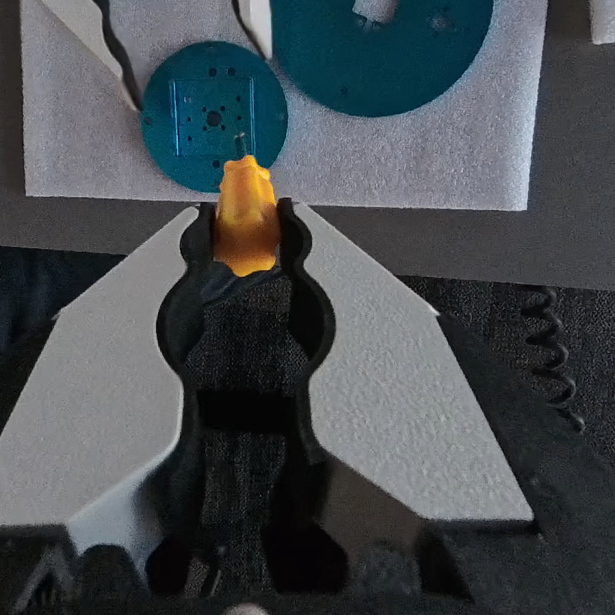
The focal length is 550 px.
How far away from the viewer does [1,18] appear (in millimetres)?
270

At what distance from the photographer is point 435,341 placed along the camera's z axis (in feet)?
0.304

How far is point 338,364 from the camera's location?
88mm

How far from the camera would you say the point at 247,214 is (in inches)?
5.08

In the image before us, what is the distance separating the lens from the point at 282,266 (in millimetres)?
129

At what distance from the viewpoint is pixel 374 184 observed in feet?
1.007

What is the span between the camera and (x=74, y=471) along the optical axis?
0.069 metres

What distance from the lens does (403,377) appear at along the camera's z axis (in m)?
0.086

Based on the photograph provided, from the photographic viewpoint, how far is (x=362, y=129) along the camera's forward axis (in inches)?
11.76
